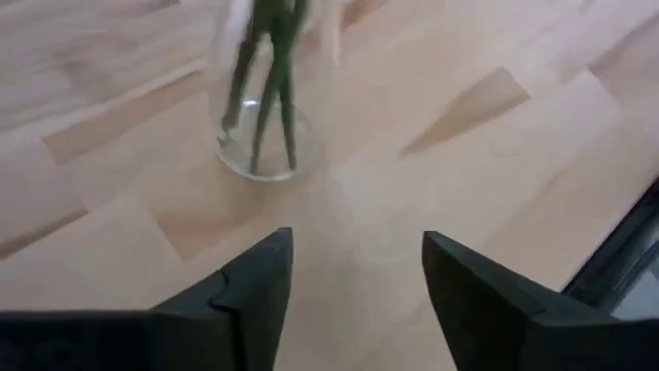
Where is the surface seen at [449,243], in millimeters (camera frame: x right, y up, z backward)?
(33, -16, -93)

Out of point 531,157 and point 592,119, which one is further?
point 592,119

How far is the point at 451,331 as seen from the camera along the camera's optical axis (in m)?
0.086

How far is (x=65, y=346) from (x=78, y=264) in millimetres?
138

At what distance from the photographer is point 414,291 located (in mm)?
176

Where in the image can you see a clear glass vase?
(257, 134)

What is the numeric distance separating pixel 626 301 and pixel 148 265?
0.266 meters

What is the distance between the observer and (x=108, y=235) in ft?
0.490

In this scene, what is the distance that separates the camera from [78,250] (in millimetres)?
145

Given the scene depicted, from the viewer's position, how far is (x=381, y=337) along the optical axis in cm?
16.5

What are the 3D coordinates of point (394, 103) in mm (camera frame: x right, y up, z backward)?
(39, 53, -207)

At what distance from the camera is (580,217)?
0.708 ft

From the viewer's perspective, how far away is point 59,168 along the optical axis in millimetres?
152

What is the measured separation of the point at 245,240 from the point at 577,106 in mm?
254

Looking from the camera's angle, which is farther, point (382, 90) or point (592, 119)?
point (592, 119)

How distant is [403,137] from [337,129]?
41 mm

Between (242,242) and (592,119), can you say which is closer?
(242,242)

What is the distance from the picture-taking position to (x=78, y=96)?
163 millimetres
